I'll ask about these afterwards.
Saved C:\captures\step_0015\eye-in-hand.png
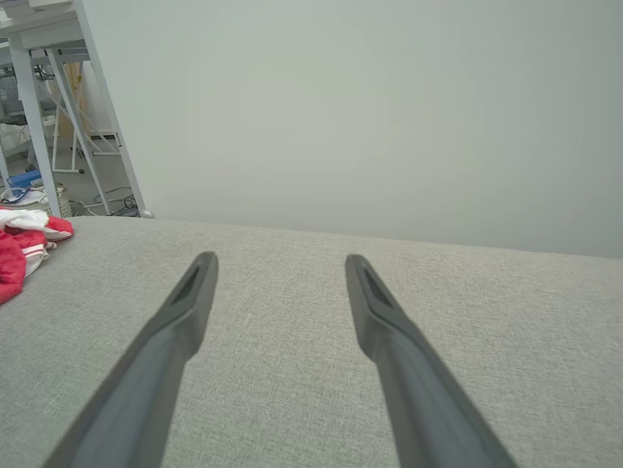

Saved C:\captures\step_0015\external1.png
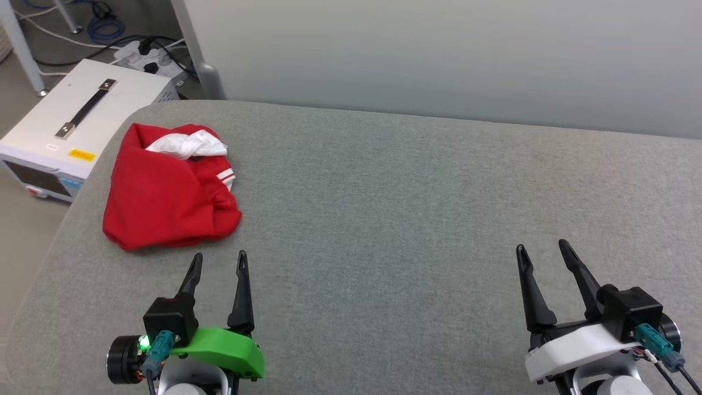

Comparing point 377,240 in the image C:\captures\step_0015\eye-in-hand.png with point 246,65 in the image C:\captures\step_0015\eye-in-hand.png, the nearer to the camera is point 377,240 in the image C:\captures\step_0015\eye-in-hand.png.
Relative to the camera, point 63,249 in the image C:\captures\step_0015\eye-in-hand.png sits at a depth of forty-three centimetres.
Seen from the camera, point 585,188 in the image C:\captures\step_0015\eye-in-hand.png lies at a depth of fifty-five centimetres.
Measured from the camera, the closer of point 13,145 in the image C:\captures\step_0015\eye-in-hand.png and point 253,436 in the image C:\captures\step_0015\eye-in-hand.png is point 253,436 in the image C:\captures\step_0015\eye-in-hand.png.
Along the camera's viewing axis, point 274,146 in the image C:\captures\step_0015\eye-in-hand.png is sixty-four centimetres out.
